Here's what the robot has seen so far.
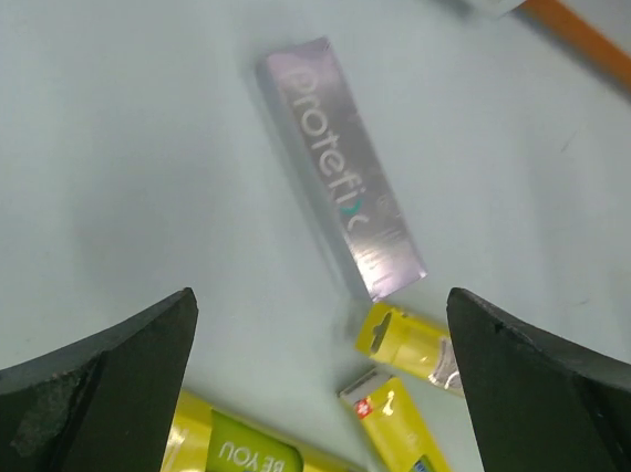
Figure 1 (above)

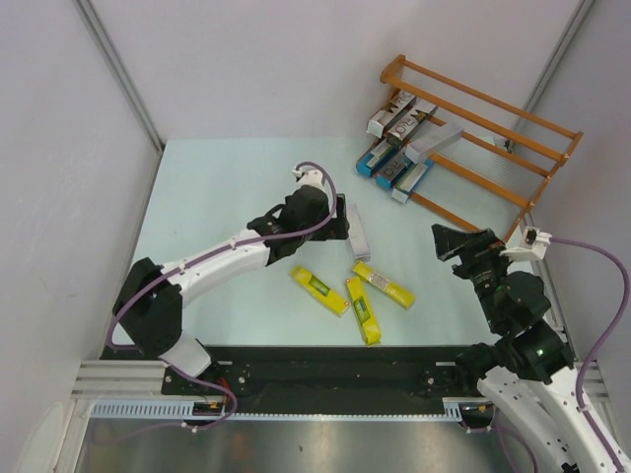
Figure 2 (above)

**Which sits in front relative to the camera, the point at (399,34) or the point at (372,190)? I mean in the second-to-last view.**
the point at (372,190)

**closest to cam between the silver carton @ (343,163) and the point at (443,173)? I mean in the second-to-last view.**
the silver carton @ (343,163)

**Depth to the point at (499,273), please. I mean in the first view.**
344 mm

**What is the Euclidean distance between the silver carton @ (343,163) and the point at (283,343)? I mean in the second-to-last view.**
126 mm

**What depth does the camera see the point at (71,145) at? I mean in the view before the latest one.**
264 mm

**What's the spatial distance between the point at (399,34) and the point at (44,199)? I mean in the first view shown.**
270 mm

